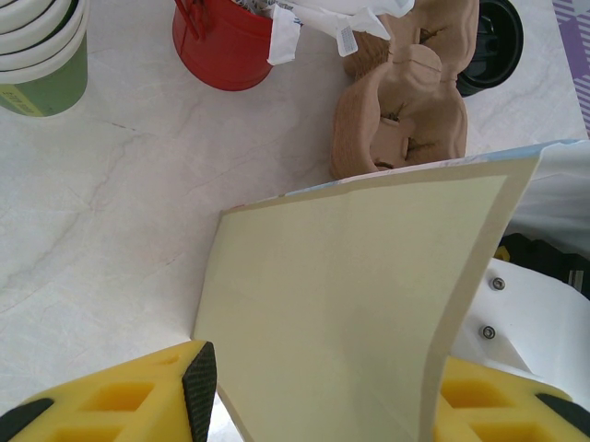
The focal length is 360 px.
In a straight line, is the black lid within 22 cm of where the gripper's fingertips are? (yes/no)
No

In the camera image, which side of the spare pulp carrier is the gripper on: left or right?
left

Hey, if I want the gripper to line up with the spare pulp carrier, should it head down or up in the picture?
up

